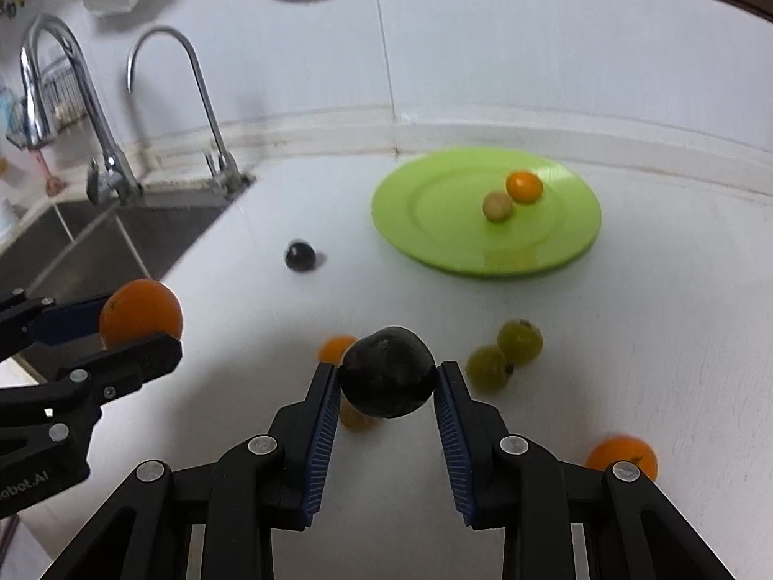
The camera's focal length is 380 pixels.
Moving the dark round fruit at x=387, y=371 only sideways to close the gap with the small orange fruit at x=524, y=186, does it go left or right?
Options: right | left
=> right
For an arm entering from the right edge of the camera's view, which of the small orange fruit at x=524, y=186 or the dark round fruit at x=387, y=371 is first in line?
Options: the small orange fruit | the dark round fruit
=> the small orange fruit
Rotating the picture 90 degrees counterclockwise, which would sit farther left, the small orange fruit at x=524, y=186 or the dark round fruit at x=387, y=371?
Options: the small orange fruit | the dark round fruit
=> the small orange fruit
